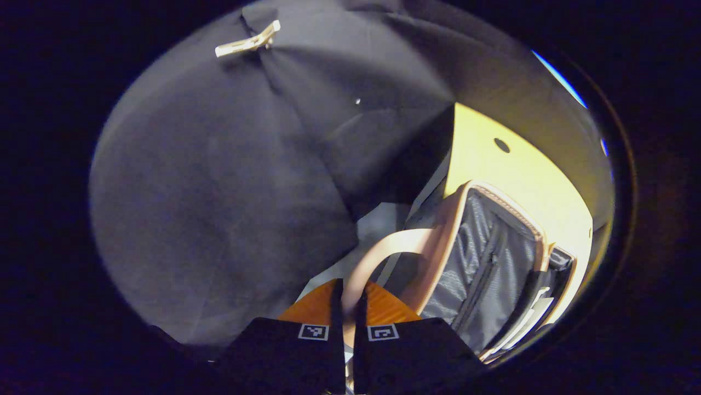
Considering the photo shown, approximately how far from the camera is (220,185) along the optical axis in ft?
0.83

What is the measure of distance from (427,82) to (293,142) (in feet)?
1.29

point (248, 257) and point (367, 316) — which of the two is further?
point (248, 257)

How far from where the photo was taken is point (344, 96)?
337mm

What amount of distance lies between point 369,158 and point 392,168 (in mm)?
168

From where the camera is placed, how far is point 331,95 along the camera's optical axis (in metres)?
0.31

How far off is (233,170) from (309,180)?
7.69 inches

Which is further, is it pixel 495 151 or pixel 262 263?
pixel 262 263

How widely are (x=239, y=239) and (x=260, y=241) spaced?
0.229 ft

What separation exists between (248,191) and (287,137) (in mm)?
144

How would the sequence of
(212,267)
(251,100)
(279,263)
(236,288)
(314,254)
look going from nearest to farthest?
(251,100) → (212,267) → (236,288) → (279,263) → (314,254)

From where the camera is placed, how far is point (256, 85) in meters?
0.20

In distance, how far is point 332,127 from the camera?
394mm

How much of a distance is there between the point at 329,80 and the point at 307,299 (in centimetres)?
39.9

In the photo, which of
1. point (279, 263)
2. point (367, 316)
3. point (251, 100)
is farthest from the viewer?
point (279, 263)

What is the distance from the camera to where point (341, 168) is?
1.758 ft

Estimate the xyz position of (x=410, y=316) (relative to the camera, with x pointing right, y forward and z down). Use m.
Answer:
(0.034, 0.075, 0.074)

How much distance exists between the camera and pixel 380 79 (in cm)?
31.8

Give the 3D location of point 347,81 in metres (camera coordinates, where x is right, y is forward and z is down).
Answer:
(-0.006, 0.300, -0.299)

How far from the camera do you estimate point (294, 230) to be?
0.49m

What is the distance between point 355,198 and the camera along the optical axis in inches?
28.76

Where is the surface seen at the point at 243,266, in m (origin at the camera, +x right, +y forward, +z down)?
(-0.301, 0.399, 0.208)

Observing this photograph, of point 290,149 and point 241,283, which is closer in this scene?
point 290,149
